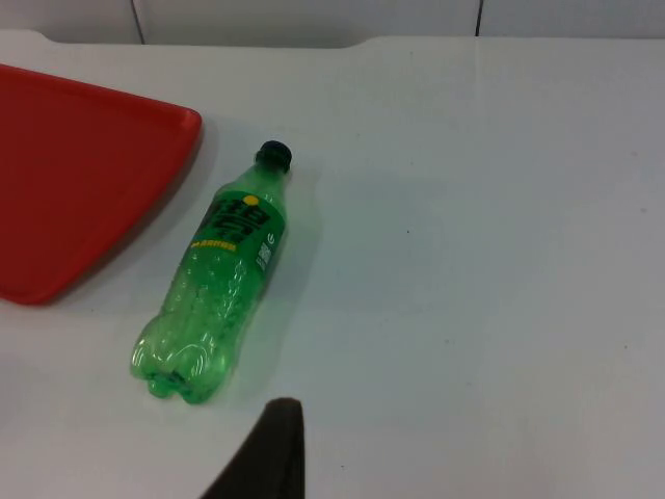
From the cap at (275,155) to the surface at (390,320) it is 7.1 in.
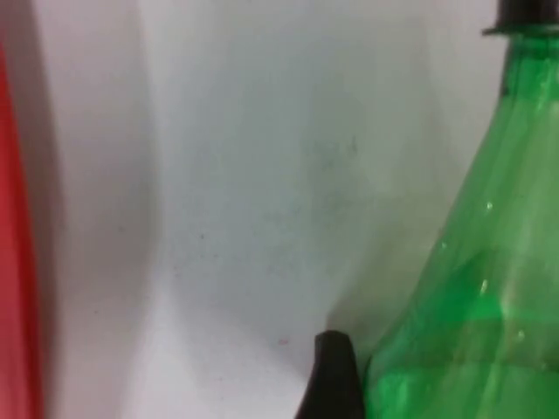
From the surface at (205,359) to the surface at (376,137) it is 2.5 in.
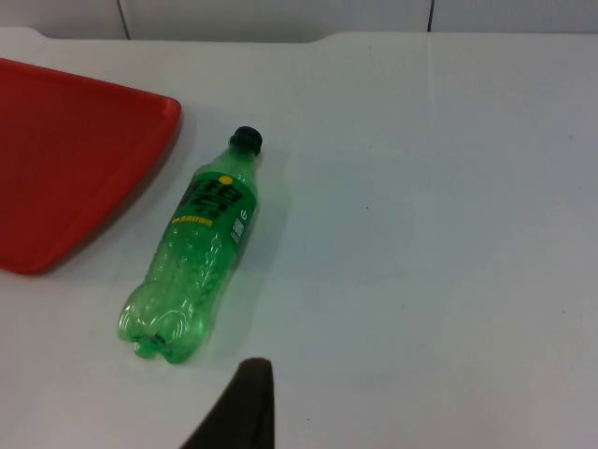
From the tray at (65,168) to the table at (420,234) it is 14.0 in.
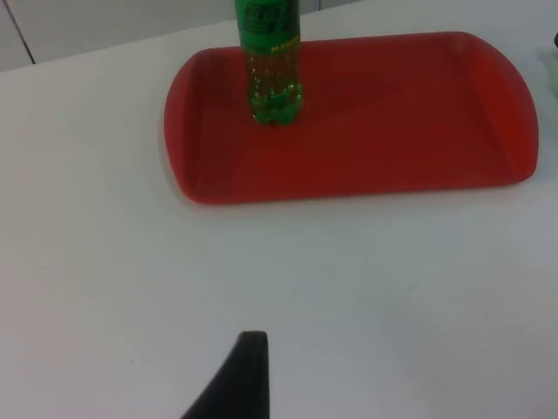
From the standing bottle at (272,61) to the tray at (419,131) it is 6.8 in.
